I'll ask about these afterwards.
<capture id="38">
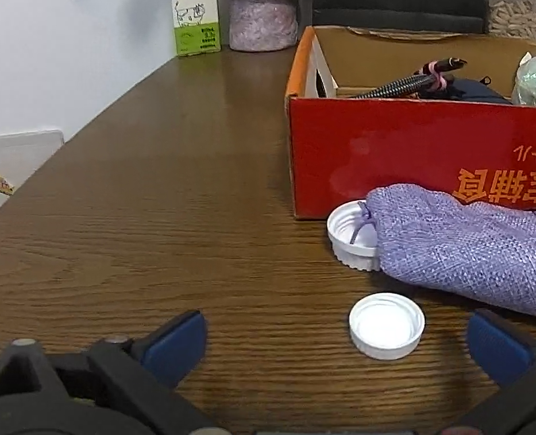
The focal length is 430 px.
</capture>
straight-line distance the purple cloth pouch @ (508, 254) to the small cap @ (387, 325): 5.6 cm
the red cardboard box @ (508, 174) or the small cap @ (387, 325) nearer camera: the small cap
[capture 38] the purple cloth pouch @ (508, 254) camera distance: 14.9 cm
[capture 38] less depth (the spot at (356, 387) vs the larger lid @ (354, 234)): the spot at (356, 387)
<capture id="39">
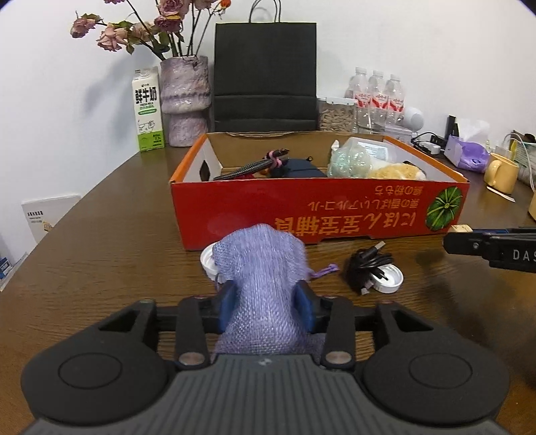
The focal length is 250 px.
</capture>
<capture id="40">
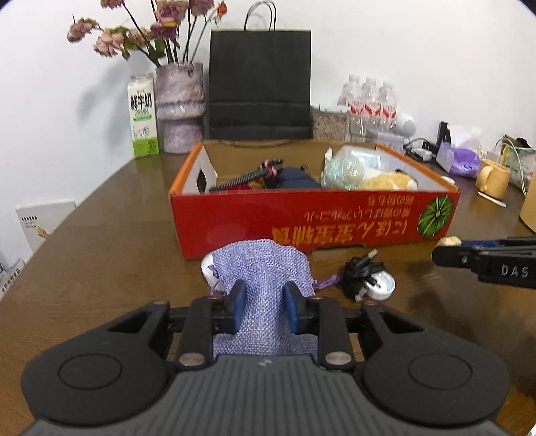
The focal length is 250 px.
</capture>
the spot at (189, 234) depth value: 22.5 cm
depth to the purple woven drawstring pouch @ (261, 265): 16.0 cm
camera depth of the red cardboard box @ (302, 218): 22.7 cm
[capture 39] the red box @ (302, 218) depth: 22.4 cm
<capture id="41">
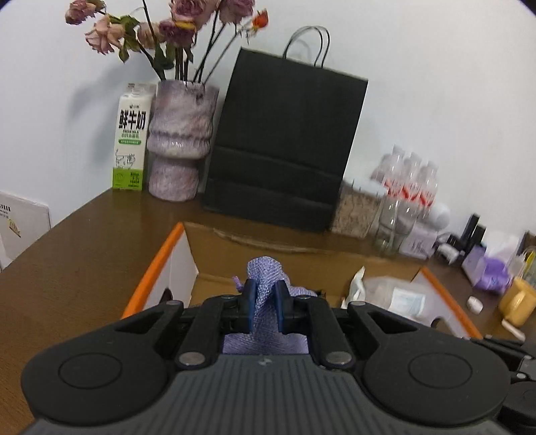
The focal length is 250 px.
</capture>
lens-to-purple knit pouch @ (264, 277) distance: 14.9 cm
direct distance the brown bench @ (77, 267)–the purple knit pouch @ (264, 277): 25.7 cm
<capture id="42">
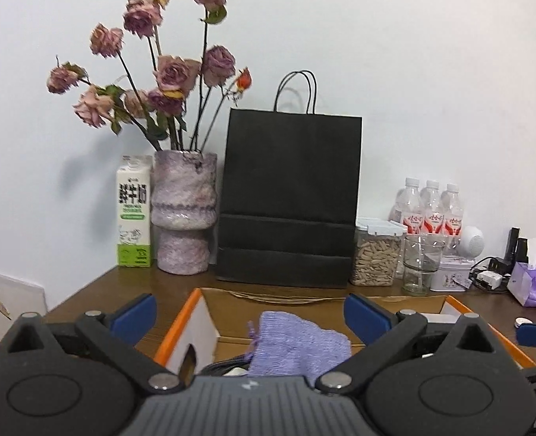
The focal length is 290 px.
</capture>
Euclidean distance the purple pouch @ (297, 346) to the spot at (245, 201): 36.2 cm
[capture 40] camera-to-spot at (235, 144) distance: 40.7 cm
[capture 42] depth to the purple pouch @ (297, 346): 21.0 cm
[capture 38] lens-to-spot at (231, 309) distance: 19.3 cm
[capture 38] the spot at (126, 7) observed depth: 71.9 cm
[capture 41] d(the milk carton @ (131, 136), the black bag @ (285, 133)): 31.6 cm
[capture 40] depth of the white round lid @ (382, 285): 19.5 cm
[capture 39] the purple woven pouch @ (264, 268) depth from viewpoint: 15.4 cm
